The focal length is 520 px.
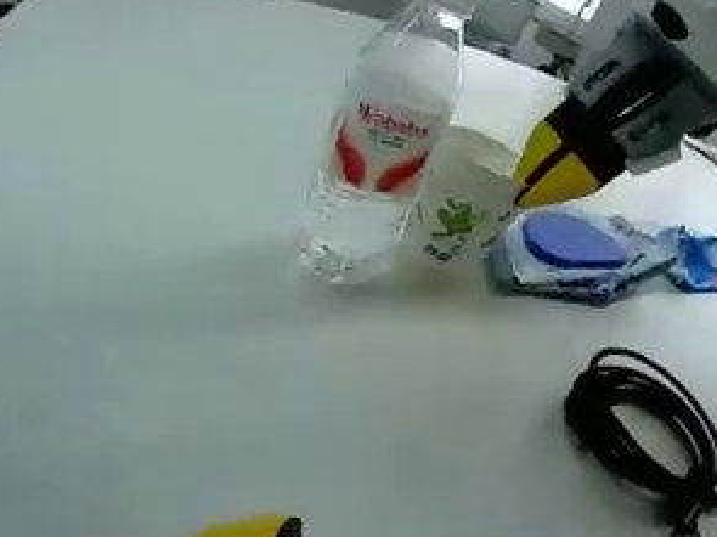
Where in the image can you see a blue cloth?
(586, 249)

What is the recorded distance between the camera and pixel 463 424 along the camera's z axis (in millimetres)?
236

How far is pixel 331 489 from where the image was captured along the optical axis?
191 millimetres

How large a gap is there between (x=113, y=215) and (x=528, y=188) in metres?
0.24

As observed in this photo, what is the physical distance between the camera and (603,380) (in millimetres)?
278

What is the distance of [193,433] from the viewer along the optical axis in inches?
7.63

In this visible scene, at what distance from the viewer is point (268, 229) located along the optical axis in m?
0.32

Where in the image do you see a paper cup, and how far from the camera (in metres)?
(463, 212), 0.288 metres

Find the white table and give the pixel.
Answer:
[47,278]

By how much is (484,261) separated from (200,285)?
0.663ft

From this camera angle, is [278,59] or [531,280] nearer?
[531,280]

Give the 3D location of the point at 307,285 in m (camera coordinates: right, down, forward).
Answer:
(-0.029, 0.009, 0.286)

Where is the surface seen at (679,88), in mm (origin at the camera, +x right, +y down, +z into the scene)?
(164, -102, 224)

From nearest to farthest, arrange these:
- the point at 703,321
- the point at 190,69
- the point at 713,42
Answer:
the point at 713,42
the point at 703,321
the point at 190,69

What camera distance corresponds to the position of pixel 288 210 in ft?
1.11

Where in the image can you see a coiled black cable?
[645,431]

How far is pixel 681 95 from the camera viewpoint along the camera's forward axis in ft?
0.73

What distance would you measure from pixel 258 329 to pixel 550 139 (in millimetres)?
186

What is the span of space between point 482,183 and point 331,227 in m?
0.09

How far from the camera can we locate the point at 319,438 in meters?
0.21

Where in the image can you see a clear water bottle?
(380,151)

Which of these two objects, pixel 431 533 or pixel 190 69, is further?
pixel 190 69
